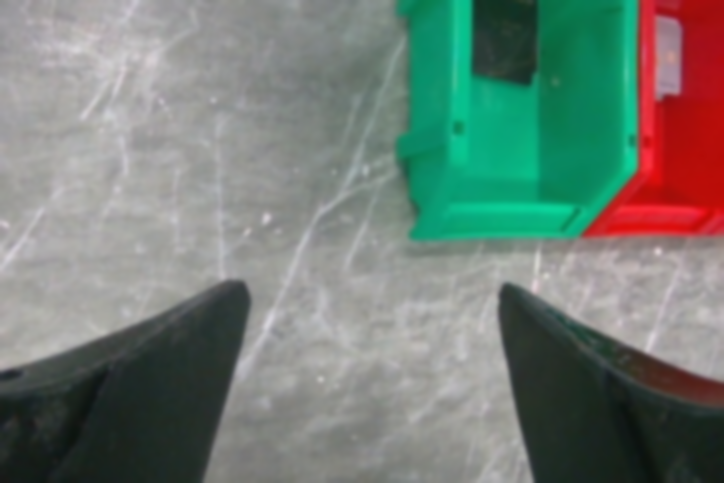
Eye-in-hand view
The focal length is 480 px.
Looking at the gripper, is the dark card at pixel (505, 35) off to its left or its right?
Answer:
right
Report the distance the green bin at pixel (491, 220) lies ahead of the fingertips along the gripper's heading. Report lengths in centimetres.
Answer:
10.8
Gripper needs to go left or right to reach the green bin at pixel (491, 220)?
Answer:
right
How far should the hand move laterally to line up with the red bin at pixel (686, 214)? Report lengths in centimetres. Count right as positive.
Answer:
20.6
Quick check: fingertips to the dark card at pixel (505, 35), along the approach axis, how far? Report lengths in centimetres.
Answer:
23.4
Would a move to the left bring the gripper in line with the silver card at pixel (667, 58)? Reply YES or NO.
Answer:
NO
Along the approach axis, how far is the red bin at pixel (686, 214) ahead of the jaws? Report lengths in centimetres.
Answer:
14.9
